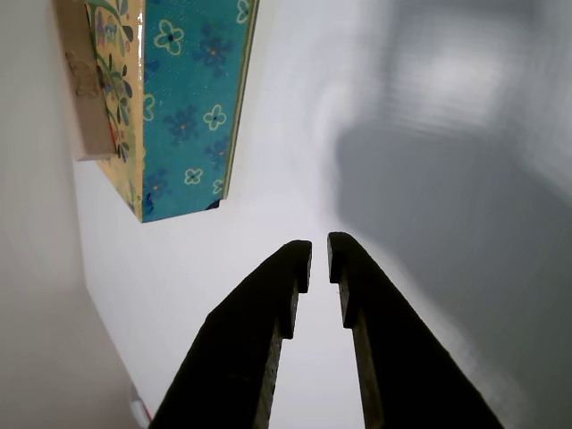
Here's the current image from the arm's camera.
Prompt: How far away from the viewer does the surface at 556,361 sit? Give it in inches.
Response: Roughly 5.0 inches from the viewpoint.

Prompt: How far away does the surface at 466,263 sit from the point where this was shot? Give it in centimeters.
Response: 14.8 centimeters or so.

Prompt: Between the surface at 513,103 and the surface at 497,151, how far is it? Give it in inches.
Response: Approximately 0.6 inches.

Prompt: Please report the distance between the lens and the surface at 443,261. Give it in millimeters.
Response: The camera is 154 millimeters from the surface at 443,261.

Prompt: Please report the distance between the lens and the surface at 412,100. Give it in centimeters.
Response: Roughly 15.0 centimeters from the viewpoint.

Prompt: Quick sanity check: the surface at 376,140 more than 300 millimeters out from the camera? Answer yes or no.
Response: No.

